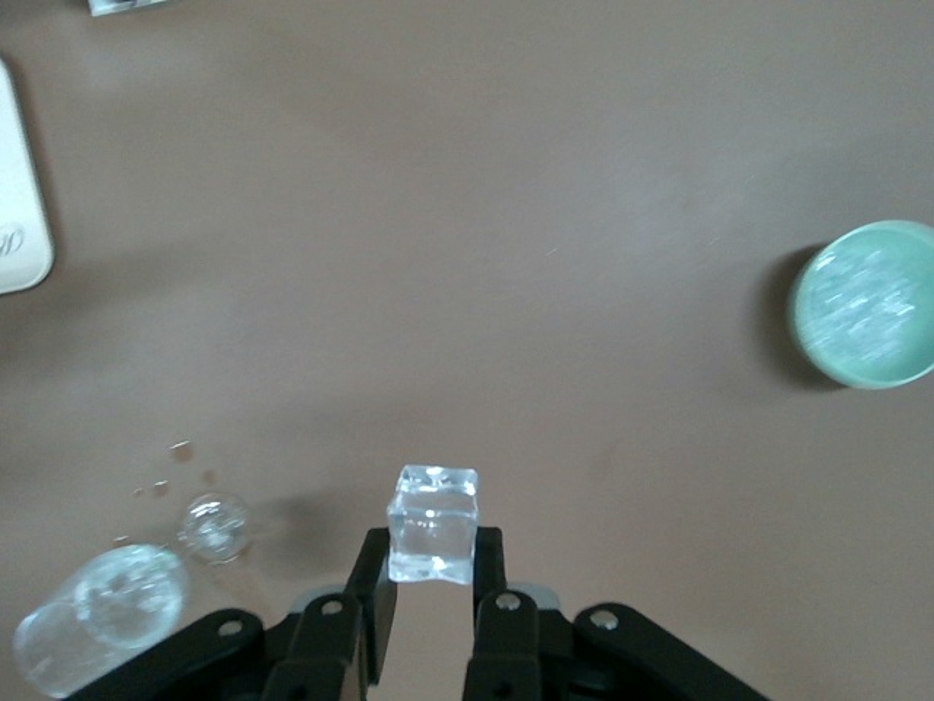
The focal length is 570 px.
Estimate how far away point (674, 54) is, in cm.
49.8
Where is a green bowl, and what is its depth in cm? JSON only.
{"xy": [861, 313], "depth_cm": 48.6}
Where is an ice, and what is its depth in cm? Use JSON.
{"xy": [432, 511], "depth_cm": 15.4}
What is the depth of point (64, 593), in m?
0.381
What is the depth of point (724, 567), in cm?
53.5
